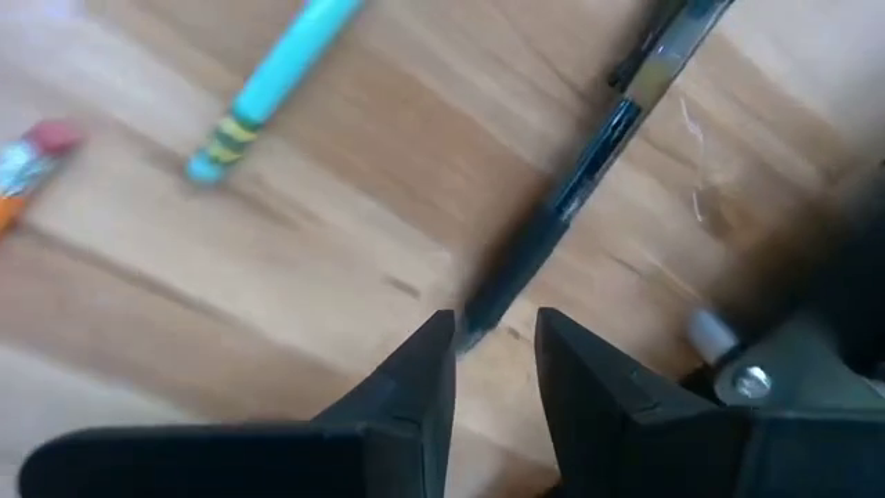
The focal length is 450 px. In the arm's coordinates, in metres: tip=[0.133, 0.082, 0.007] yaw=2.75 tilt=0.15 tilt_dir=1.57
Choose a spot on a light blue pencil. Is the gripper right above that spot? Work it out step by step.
Light blue pencil: pixel (321, 21)
Spot straight below the gripper: (480, 271)
Offset right in the picture ≈ -0.037 m
Offset up in the picture ≈ 0.066 m
Picture right, in the arm's axes = (cos(yaw), sin(yaw)) = (cos(2.75), sin(2.75)) = (-0.924, 0.382)
Picture up, in the arm's axes = (-sin(yaw), cos(yaw)) = (-0.382, -0.924)
Move = offset right × picture right + offset up × picture up = -0.037 × (-0.924, 0.382) + 0.066 × (-0.382, -0.924) = (0.009, -0.075) m
Target = tip + move = (0.133, 0.082) + (0.009, -0.075) = (0.142, 0.007) m
Length of the move = √(0.009² + (-0.075)²) = 0.076 m
Lined up (within 0.02 m)? 0.076 ≥ 0.02, so no
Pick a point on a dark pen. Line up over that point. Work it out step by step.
Dark pen: pixel (643, 78)
Spot straight below the gripper: (480, 271)
Offset right in the picture ≈ 0.038 m
Offset up in the picture ≈ 0.055 m
Picture right, in the arm's axes = (cos(yaw), sin(yaw)) = (cos(2.75), sin(2.75)) = (-0.924, 0.382)
Picture up, in the arm's axes = (-sin(yaw), cos(yaw)) = (-0.382, -0.924)
Move = offset right × picture right + offset up × picture up = 0.038 × (-0.924, 0.382) + 0.055 × (-0.382, -0.924) = (-0.056, -0.036) m
Target = tip + move = (0.133, 0.082) + (-0.056, -0.036) = (0.077, 0.046) m
Length of the move = √((-0.056)² + (-0.036)²) = 0.067 m
Lined up before the move (within 0.02 m)? 0.067 ≥ 0.02, so no
